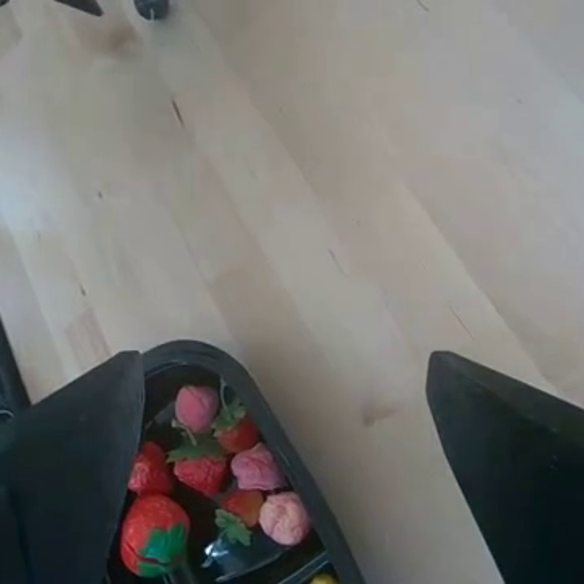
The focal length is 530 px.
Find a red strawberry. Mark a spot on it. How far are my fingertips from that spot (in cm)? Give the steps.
Where the fingertips would meet: pixel (298, 381), depth ≈ 10.9 cm
Red strawberry: pixel (148, 479), depth ≈ 33.3 cm
Forward = object depth - fingertip depth = 33.3 - 10.9 = 22.4 cm
Right of the fingertips ≈ -7.4 cm
Down from the fingertips ≈ 10.0 cm
Straight-line distance = sqrt(forward^2 + right^2 + down^2) = sqrt(22.4^2 + (-7.4)^2 + 10.0^2) = 25.6 cm
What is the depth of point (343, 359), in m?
0.311
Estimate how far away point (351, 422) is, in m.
0.306
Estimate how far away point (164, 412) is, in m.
0.344
